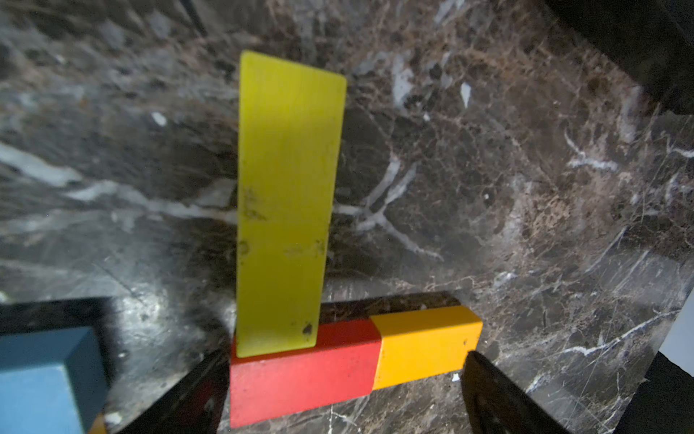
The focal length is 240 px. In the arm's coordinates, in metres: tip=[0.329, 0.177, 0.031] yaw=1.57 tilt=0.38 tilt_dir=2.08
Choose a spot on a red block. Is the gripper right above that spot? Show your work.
Red block: at (300, 371)
Spot straight below the gripper: (339, 345)
Offset right in the picture: about -0.016 m
Offset up in the picture: about -0.007 m
Picture right, in the arm's axes = (cos(yaw), sin(yaw)) = (cos(1.57), sin(1.57)) = (0.001, 1.000)
Picture up, in the arm's axes = (-sin(yaw), cos(yaw)) = (-1.000, 0.001)
Move = offset right * picture right + offset up * picture up = -0.016 * (0.001, 1.000) + (-0.007) * (-1.000, 0.001) = (0.007, -0.016) m
Goal = tip + move = (0.329, 0.177) + (0.007, -0.016) = (0.336, 0.161) m
Distance to move = sqrt(0.007^2 + (-0.016)^2) = 0.017 m
Lined up (within 0.02 m)? 0.017 < 0.02, so yes
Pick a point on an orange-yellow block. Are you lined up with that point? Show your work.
Orange-yellow block: at (424, 346)
Spot straight below the gripper: (339, 345)
Offset right in the picture: about 0.044 m
Offset up in the picture: about -0.012 m
Picture right, in the arm's axes = (cos(yaw), sin(yaw)) = (cos(1.57), sin(1.57)) = (0.001, 1.000)
Picture up, in the arm's axes = (-sin(yaw), cos(yaw)) = (-1.000, 0.001)
Move = offset right * picture right + offset up * picture up = 0.044 * (0.001, 1.000) + (-0.012) * (-1.000, 0.001) = (0.012, 0.044) m
Goal = tip + move = (0.329, 0.177) + (0.012, 0.044) = (0.341, 0.221) m
Distance to move = sqrt(0.012^2 + 0.044^2) = 0.046 m
Lined up (within 0.02 m)? 0.046 >= 0.02, so no
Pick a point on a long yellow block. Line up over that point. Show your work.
Long yellow block: at (285, 195)
Spot straight below the gripper: (339, 345)
Offset right in the picture: about -0.019 m
Offset up in the picture: about 0.061 m
Picture right, in the arm's axes = (cos(yaw), sin(yaw)) = (cos(1.57), sin(1.57)) = (0.001, 1.000)
Picture up, in the arm's axes = (-sin(yaw), cos(yaw)) = (-1.000, 0.001)
Move = offset right * picture right + offset up * picture up = -0.019 * (0.001, 1.000) + 0.061 * (-1.000, 0.001) = (-0.061, -0.019) m
Goal = tip + move = (0.329, 0.177) + (-0.061, -0.019) = (0.268, 0.158) m
Distance to move = sqrt((-0.061)^2 + (-0.019)^2) = 0.064 m
Lined up already (within 0.02 m)? 0.064 >= 0.02, so no
